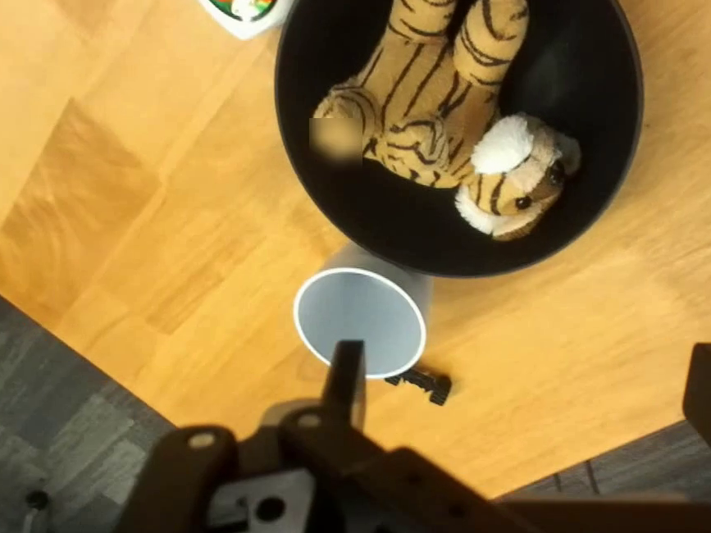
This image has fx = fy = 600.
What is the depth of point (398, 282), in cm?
32.4
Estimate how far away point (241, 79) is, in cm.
36.3
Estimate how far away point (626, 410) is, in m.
0.439
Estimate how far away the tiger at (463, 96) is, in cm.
30.5
